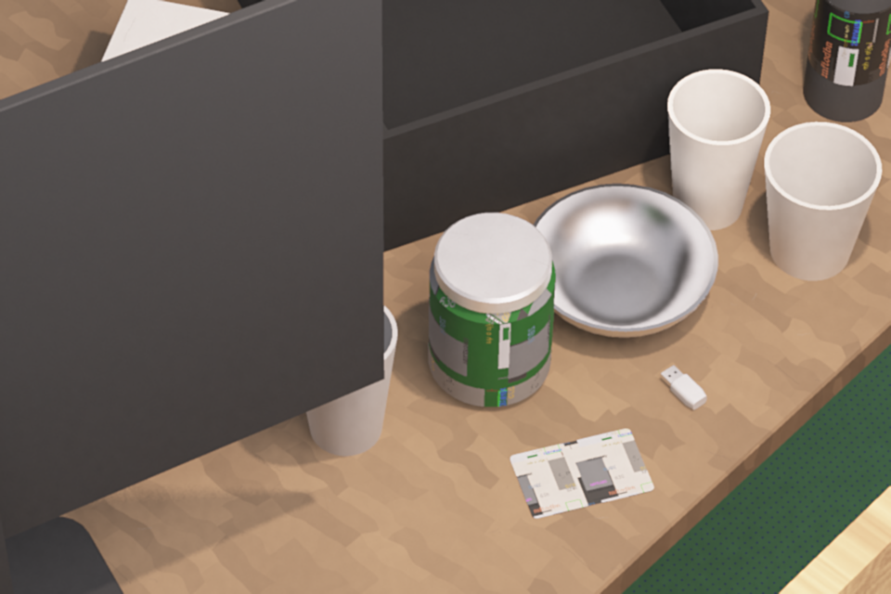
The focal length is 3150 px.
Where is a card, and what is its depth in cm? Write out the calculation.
Location: (581, 473)
Opposite edges: (521, 487), (641, 458)
Span in pixels = √((641 - 521)² + (487 - 458)²) = 123 px
Physical span ≈ 8.6 cm
Distance = focal length × physical span / span in pixels = 3150 × 8.6 / 123 = 220.2 cm
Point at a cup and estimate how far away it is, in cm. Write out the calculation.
Location: (818, 197)
Opposite edges: (823, 122), (823, 279)
Span in pixels = 279 - 122 = 157 px
Physical span ≈ 11.2 cm
Distance = focal length × physical span / span in pixels = 3150 × 11.2 / 157 = 224.7 cm
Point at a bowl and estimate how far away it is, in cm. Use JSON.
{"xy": [627, 259], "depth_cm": 223.7}
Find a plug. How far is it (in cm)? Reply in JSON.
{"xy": [684, 388], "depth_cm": 215.6}
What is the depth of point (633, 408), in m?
2.16
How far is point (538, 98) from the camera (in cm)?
219.2
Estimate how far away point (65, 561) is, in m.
2.06
